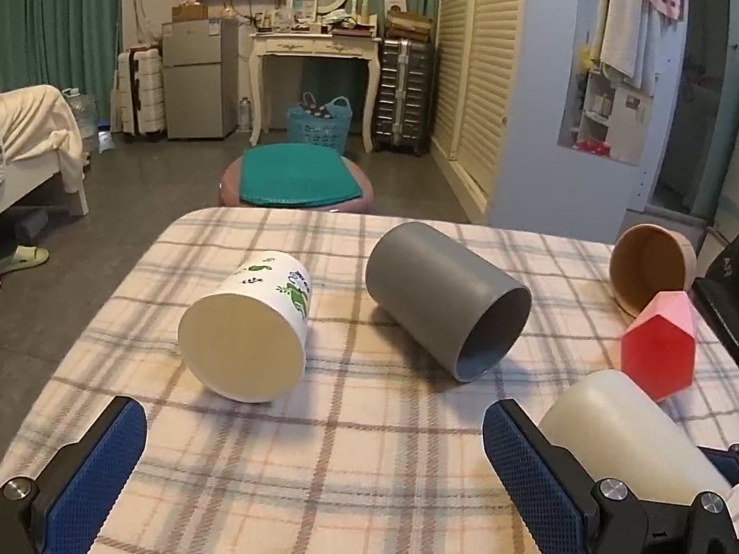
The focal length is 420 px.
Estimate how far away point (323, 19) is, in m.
2.147
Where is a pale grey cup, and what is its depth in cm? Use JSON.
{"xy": [453, 301], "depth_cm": 22.7}
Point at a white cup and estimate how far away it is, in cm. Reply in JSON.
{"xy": [240, 335], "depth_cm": 21.1}
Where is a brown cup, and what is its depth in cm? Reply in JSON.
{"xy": [655, 259], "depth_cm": 32.6}
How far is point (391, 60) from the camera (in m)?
2.091
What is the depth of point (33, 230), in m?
1.417
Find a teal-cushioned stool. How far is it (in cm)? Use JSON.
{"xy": [285, 174], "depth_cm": 66.8}
